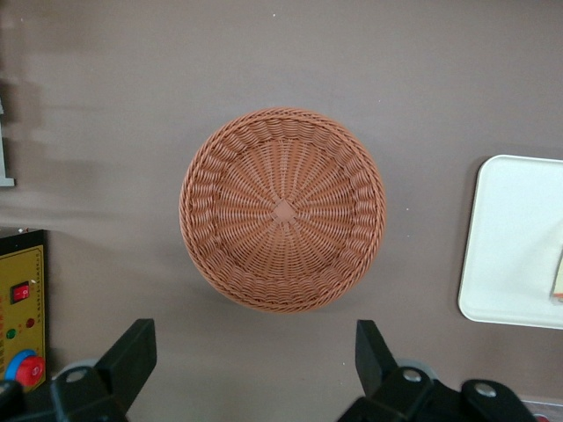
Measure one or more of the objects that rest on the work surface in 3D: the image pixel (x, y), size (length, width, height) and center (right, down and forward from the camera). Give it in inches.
- brown wicker basket: [282, 210], [11.1, 11.0, 2.2], [-0.1, 0.0, 20.0] in

